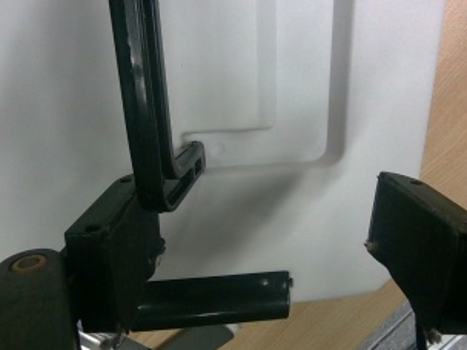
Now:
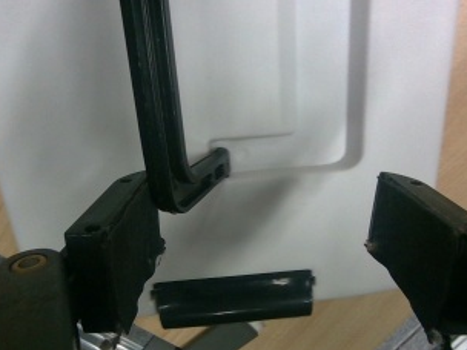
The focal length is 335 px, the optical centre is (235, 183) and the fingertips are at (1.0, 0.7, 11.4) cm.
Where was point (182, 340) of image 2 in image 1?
[154, 341]
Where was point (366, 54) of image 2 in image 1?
[349, 50]
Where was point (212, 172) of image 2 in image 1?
[192, 168]
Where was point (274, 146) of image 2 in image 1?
[250, 141]
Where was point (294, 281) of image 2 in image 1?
[272, 283]
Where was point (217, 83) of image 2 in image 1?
[191, 72]
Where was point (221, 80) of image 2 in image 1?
[196, 70]
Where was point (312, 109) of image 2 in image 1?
[292, 104]
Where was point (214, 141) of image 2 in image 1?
[187, 135]
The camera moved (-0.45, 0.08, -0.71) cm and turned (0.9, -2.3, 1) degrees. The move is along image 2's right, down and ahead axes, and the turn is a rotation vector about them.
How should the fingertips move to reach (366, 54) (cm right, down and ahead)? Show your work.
Same point in image 1: (349, 50)
Lens distortion: small
With the camera's turn undone = (349, 50) rotated by (-0.9, 2.3, -1) degrees = (361, 52)
Shift in x = 361 - 366 = -5 px, too small to triangulate
Depth by eye ≈ 12.0 cm
Right of the camera = (x - centre x) * depth / focal length = (366 - 235) * 12.0 / 335 = 4.7 cm
Down from the camera = (y - centre y) * depth / focal length = (54 - 183) * 12.0 / 335 = -4.6 cm
Offset = (right, down, depth) - fingertips = (4.7, -4.6, 12.0) - (1.0, 0.7, 11.4) = (3.7, -5.3, 0.6) cm
Between the fingers? no
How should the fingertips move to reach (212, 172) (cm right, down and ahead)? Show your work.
Same point in image 1: (192, 168)
Lens distortion: small
With the camera's turn undone = (192, 168) rotated by (-0.9, 2.3, -1) degrees = (205, 174)
Shift in x = 205 - 212 = -7 px, too small to triangulate
Depth by eye ≈ 9.6 cm
Right of the camera = (x - centre x) * depth / focal length = (212 - 235) * 9.6 / 335 = -0.7 cm
Down from the camera = (y - centre y) * depth / focal length = (172 - 183) * 9.6 / 335 = -0.3 cm
Offset = (right, down, depth) - fingertips = (-0.7, -0.3, 9.6) - (1.0, 0.7, 11.4) = (-1.7, -1.0, -1.8) cm
Between the fingers? maybe
